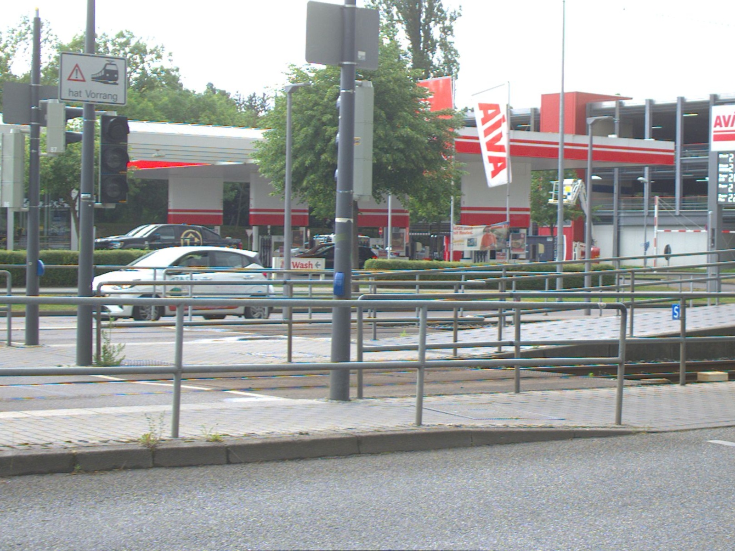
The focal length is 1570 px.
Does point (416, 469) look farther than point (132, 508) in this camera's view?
Yes

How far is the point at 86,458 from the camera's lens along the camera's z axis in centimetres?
928

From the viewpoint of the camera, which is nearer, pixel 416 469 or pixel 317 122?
pixel 416 469

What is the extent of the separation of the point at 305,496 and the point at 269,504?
1.30ft

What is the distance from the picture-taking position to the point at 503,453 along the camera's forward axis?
10918 millimetres

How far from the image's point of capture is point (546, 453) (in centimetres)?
1096

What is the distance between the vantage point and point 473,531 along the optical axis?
8.14 m

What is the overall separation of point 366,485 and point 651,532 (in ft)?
6.73

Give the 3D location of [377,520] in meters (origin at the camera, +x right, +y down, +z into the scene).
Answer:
(0.05, 1.29, 8.38)

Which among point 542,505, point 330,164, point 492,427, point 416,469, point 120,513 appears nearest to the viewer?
point 120,513

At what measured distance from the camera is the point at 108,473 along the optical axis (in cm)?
932

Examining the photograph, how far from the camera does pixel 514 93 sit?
55.7 meters

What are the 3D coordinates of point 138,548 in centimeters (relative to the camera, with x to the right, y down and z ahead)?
(-109, 128, 746)

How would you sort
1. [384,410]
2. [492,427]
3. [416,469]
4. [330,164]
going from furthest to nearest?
[330,164] → [384,410] → [492,427] → [416,469]

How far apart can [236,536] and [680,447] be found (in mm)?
4801

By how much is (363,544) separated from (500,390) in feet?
22.3

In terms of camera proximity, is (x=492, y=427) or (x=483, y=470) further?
(x=492, y=427)

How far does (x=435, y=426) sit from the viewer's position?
1129cm

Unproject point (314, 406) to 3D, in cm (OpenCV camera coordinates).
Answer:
(-42, 103, 1240)

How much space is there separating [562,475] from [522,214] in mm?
57233

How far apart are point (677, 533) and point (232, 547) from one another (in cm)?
242

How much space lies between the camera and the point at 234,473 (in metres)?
9.73

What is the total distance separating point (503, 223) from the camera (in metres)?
66.8
